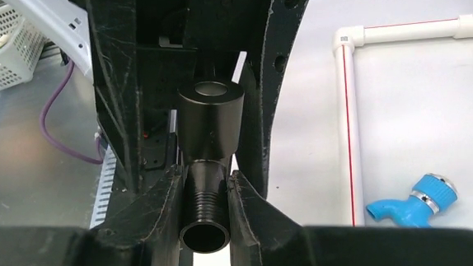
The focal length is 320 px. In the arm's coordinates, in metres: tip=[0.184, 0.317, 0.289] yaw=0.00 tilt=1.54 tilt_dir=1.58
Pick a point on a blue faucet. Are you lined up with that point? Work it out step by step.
Blue faucet: pixel (434, 193)
Going straight down, the gripper lands at: (205, 174)
Gap right in the image ≈ 0.185 m
Gap up in the image ≈ 0.086 m, after correcting for the viewing angle (in raw pixels, the point is below the landing spot)
Image right, in the arm's axes = (cos(yaw), sin(yaw)) = (cos(0.00), sin(0.00)) = (1.000, 0.000)
Image up, in the arm's axes = (-sin(yaw), cos(yaw)) = (0.000, 1.000)
Move = gap right * image right + gap up * image up = 0.185 * (1.000, 0.000) + 0.086 * (0.000, 1.000) = (0.185, 0.086) m
Goal = tip + move = (0.184, 0.317) + (0.185, 0.086) = (0.369, 0.403) m
Distance to move = sqrt(0.185^2 + 0.086^2) = 0.204 m
Lined up (within 0.02 m)? 0.204 >= 0.02, so no
